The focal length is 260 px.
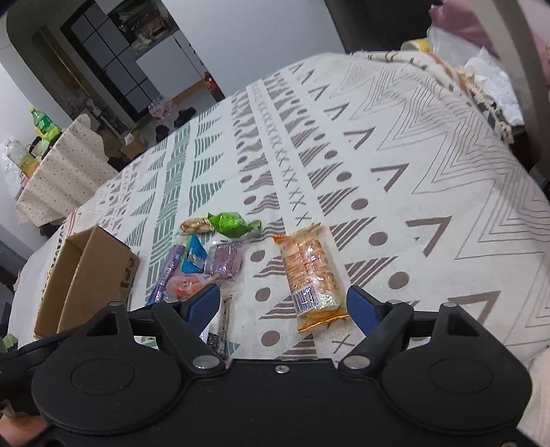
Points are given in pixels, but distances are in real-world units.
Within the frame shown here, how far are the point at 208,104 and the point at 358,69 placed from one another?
189.0 cm

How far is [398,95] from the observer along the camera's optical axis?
29.0cm

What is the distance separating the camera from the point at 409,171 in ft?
0.799

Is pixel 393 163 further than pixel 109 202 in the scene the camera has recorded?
No

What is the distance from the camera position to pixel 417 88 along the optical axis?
0.268 m

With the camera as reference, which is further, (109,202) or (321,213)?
(109,202)

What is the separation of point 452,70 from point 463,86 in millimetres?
29

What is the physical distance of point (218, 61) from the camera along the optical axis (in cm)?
125.0

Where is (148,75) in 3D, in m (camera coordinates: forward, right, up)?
(2.098, -1.409, 1.595)

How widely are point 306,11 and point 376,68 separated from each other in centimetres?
123.7

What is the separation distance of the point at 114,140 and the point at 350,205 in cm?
247.9

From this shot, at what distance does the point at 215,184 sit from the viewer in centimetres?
39.4

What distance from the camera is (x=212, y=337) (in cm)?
21.5

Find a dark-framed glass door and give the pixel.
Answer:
[106, 65]

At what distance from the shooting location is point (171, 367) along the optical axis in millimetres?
51

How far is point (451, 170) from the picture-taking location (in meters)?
0.212

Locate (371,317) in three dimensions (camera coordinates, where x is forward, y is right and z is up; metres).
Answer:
(0.099, 0.038, -0.038)

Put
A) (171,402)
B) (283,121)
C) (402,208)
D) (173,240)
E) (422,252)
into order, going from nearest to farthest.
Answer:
1. (171,402)
2. (422,252)
3. (402,208)
4. (173,240)
5. (283,121)

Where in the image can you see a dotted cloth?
(62, 171)
